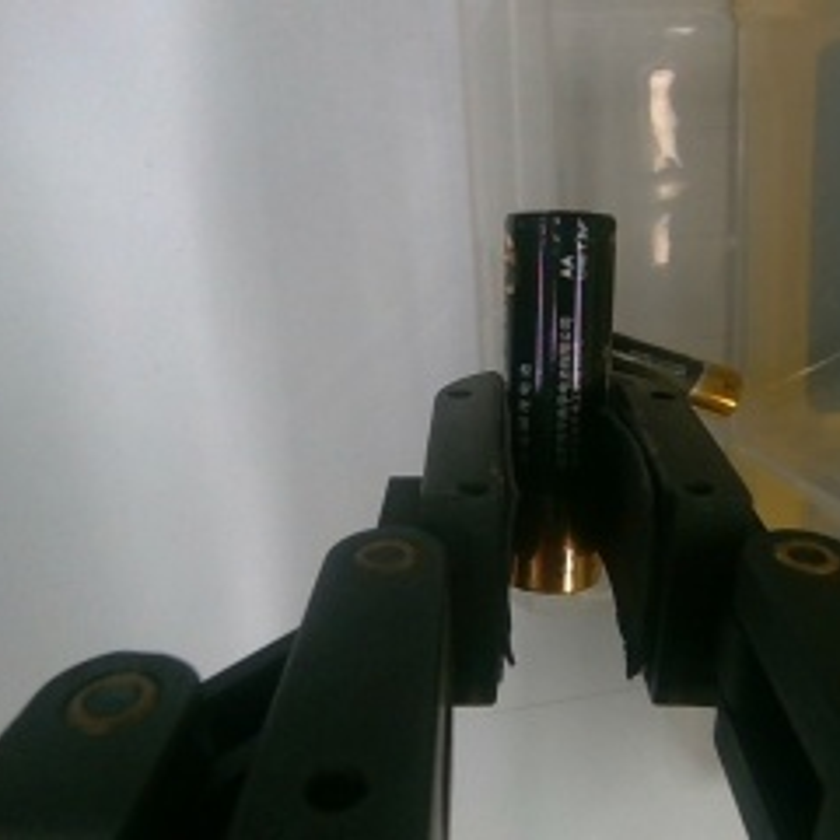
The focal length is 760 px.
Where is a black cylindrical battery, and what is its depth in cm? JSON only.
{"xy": [561, 243], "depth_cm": 10.0}
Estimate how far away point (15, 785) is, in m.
0.049
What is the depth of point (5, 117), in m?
0.189
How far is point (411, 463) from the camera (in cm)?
22.9
